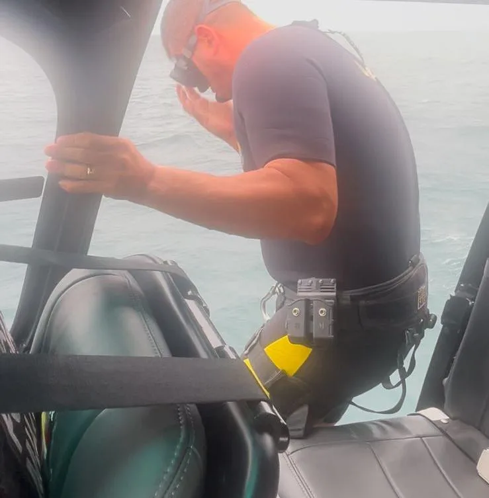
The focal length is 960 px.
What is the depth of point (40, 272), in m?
1.74
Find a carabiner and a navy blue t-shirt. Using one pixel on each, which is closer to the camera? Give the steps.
Carabiner: pixel (268, 297), depth ≈ 187.5 cm
Navy blue t-shirt: pixel (338, 134), depth ≈ 155.4 cm
Comparison: 155.4 < 187.5
Closer to the camera: navy blue t-shirt
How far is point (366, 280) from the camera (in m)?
1.65
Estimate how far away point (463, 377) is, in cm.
182.7
